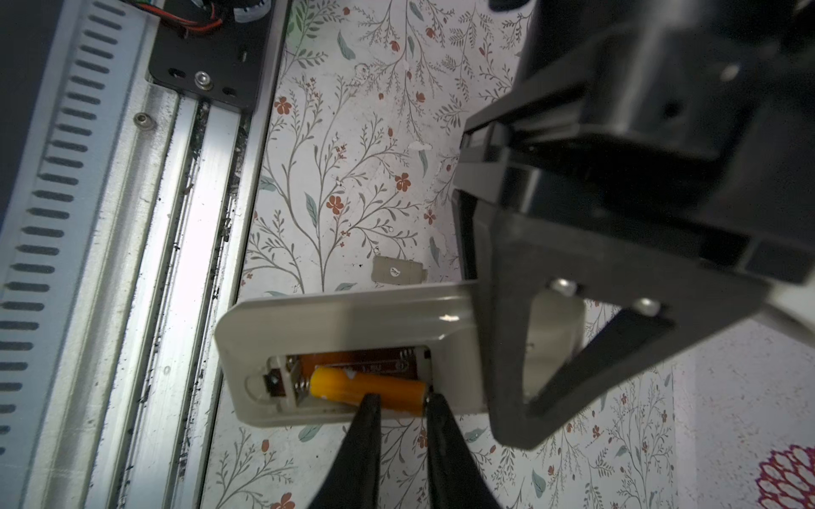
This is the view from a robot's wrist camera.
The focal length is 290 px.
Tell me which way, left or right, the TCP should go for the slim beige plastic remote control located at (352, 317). Left
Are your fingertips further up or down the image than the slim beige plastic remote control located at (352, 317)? Down
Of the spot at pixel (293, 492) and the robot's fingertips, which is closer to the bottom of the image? The spot at pixel (293, 492)
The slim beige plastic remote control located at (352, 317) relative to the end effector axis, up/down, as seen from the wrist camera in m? 0.028 metres up
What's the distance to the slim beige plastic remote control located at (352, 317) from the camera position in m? ~0.090 metres
